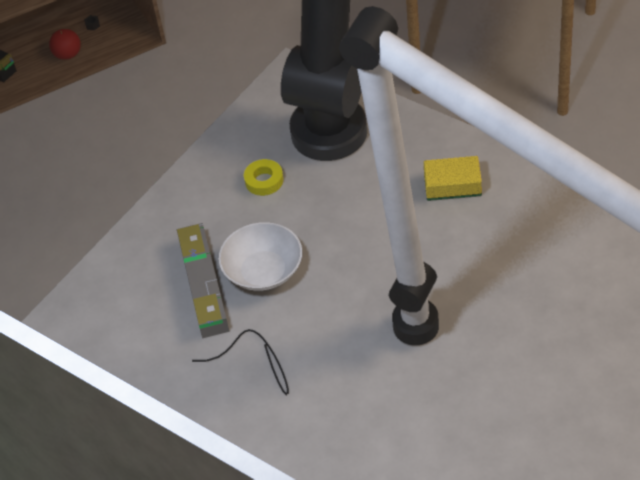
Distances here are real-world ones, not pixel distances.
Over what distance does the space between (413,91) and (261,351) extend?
5.677 feet

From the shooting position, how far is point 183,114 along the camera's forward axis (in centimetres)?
384.3

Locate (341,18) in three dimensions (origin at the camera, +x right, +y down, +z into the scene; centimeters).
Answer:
(3.3, -34.4, 228.7)

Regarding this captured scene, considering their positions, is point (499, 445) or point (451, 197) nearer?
point (499, 445)

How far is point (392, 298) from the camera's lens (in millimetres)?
2117

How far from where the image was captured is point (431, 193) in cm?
234.4

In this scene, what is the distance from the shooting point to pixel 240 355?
7.219ft

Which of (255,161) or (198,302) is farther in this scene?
(255,161)

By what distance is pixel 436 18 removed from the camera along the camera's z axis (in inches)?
156.93

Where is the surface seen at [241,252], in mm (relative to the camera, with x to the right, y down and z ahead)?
(-123, 20, 2312)

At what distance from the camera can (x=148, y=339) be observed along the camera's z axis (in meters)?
2.235

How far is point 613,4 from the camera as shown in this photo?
3.956m

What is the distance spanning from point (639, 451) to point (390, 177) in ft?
1.718

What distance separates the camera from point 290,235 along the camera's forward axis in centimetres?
229.6

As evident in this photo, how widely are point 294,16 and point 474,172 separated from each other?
5.928ft

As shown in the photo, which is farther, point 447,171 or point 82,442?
point 447,171

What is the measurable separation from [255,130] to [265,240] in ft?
0.842
